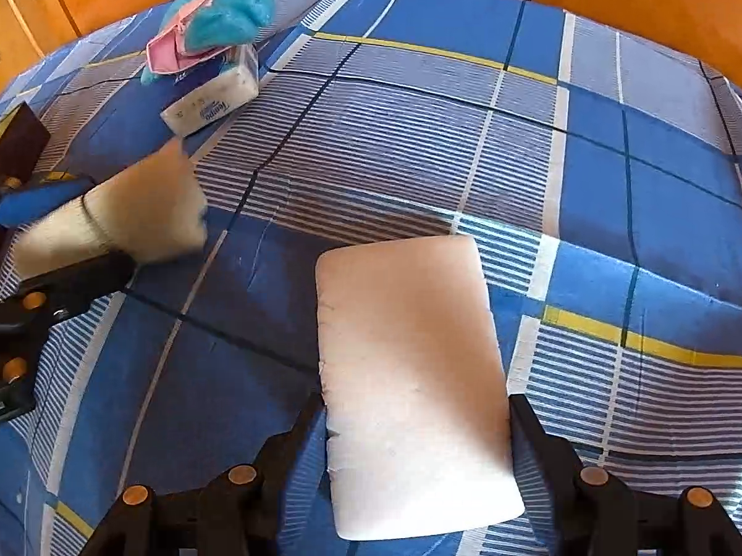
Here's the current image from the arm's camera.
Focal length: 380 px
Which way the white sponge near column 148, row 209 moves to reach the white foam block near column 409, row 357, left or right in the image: right.
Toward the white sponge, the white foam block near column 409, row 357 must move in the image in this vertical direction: up.
